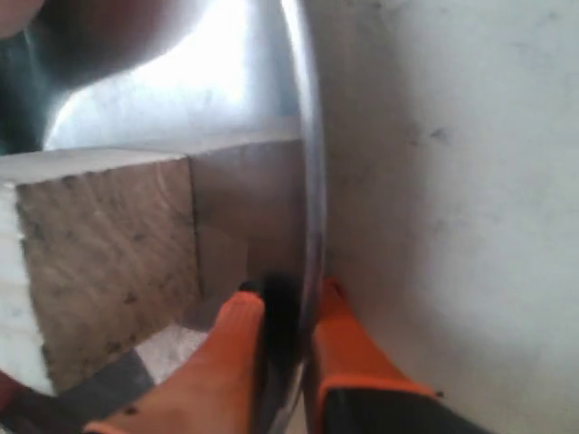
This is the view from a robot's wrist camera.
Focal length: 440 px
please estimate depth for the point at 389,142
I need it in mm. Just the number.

101

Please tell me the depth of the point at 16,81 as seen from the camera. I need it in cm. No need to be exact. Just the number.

15

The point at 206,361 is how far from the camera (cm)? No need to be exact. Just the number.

8

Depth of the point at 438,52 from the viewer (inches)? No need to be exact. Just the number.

4

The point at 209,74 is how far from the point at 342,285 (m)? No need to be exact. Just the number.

0.06

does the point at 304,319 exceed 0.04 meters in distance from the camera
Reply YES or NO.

YES

